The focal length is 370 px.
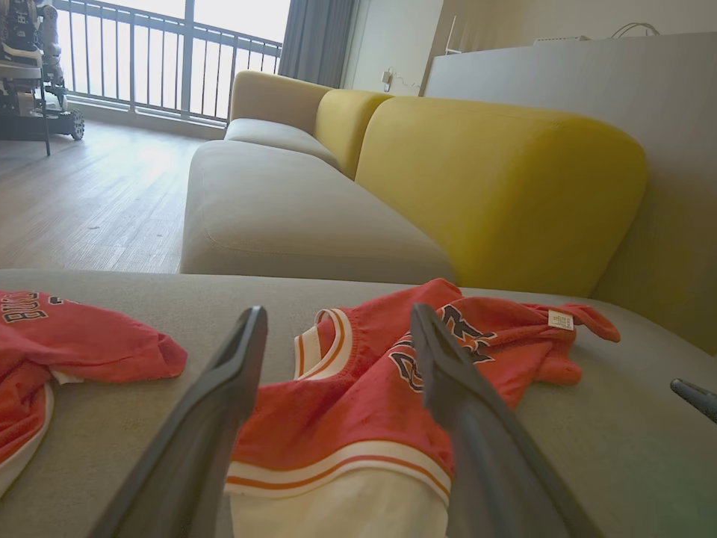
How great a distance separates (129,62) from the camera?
2673mm

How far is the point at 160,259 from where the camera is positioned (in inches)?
44.23

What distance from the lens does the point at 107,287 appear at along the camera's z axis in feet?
1.20

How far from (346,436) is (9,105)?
104.11 inches

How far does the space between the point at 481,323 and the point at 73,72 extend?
11.764ft

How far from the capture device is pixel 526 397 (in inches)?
13.88

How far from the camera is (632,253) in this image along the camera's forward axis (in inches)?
31.03

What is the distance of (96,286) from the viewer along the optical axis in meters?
0.37

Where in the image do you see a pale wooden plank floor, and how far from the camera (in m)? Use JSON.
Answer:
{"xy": [45, 202], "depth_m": 1.282}

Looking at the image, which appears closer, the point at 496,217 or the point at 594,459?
the point at 594,459

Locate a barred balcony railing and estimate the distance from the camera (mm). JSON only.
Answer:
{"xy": [157, 68], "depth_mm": 2756}

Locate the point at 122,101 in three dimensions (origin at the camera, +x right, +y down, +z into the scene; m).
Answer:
(-1.925, -1.369, 2.771)

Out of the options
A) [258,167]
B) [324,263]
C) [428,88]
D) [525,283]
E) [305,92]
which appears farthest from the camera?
[305,92]

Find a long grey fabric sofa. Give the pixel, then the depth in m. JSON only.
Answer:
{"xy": [277, 217], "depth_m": 0.730}

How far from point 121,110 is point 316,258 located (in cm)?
301.9

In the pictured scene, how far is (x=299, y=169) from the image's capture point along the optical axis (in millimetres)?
1196

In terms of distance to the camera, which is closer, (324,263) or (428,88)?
(324,263)

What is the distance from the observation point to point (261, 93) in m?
2.33

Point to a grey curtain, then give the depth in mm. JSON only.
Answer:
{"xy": [314, 37], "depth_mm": 2861}

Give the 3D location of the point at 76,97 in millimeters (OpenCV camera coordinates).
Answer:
(-2219, -1352, 2629)

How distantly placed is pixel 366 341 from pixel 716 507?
0.31 meters
